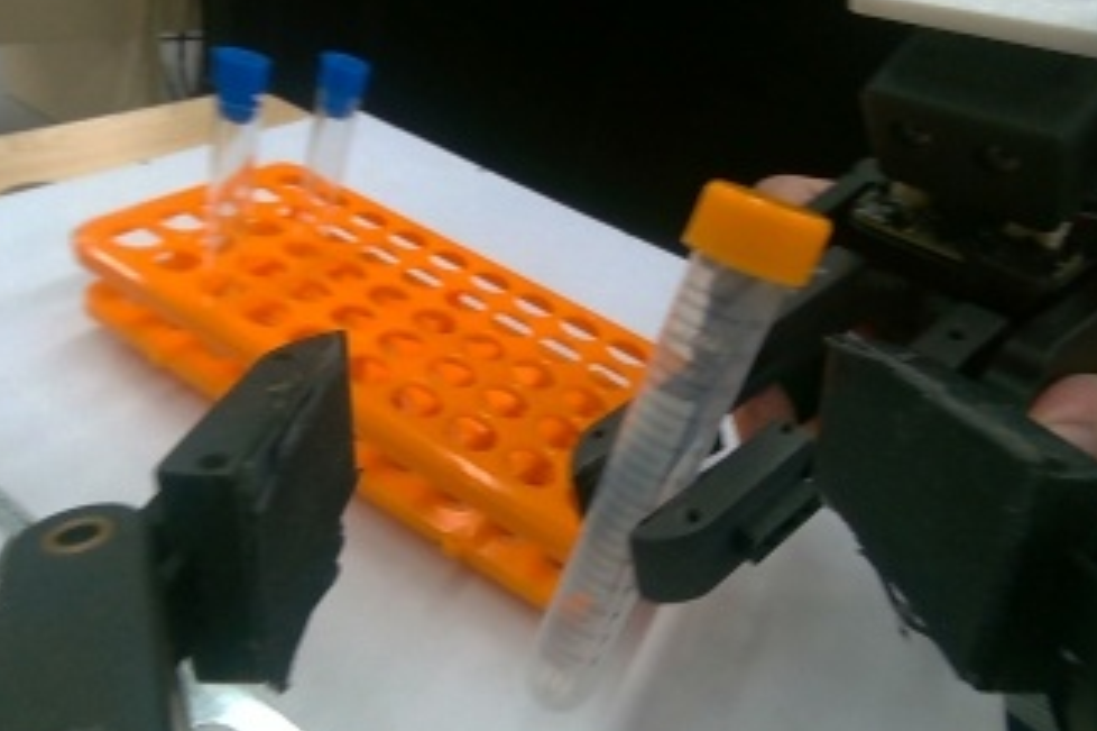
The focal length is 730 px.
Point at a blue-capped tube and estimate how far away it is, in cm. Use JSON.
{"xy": [240, 65], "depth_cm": 22.9}
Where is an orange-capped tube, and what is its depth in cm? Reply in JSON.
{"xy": [755, 240], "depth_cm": 11.4}
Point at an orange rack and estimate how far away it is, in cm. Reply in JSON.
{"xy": [492, 368], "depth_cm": 27.1}
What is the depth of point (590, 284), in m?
0.442
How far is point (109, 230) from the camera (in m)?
0.281
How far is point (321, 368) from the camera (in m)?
0.090
